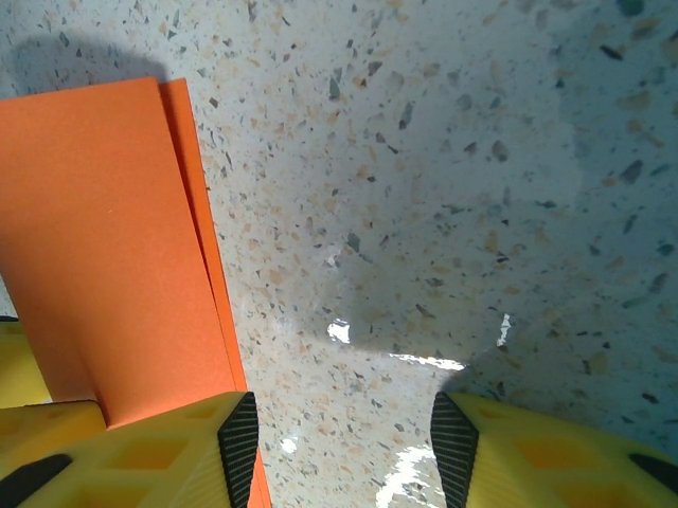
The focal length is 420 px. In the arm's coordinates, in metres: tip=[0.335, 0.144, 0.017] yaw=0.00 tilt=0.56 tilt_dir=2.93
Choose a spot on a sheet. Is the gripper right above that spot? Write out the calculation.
Sheet: at (106, 245)
Going straight down, the gripper lands at: (369, 385)
Error right in the image: about -0.085 m
Error up in the image: about 0.026 m
Image right, in the arm's axes = (cos(yaw), sin(yaw)) = (cos(0.00), sin(0.00)) = (1.000, 0.000)
Image up, in the arm's axes = (-sin(yaw), cos(yaw)) = (0.000, 1.000)
Move = error right * image right + error up * image up = -0.085 * (1.000, 0.000) + 0.026 * (0.000, 1.000) = (-0.085, 0.026) m
Target = tip + move = (0.335, 0.144) + (-0.085, 0.026) = (0.250, 0.170) m
Distance to move = sqrt((-0.085)^2 + 0.026^2) = 0.089 m
Lined up (within 0.02 m)? 0.089 >= 0.02, so no
